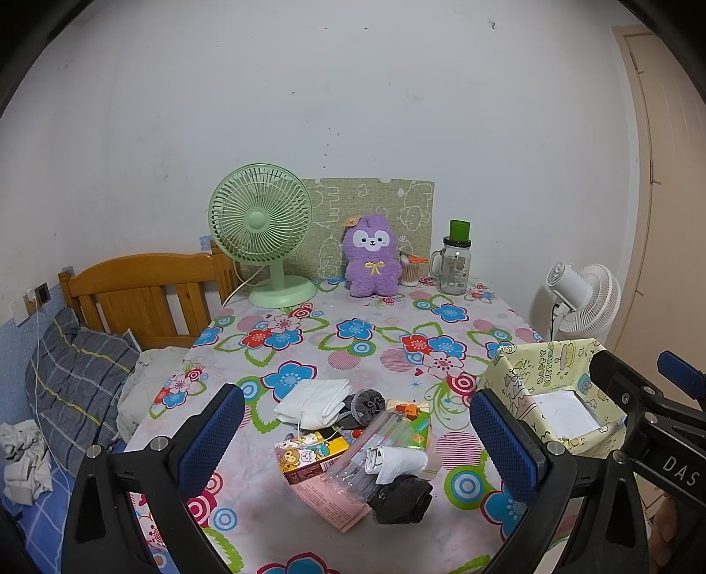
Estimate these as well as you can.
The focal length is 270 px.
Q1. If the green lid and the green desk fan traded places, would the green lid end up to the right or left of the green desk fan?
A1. left

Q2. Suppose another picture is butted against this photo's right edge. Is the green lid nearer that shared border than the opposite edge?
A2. yes

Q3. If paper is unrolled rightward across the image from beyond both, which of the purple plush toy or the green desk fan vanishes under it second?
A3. the purple plush toy

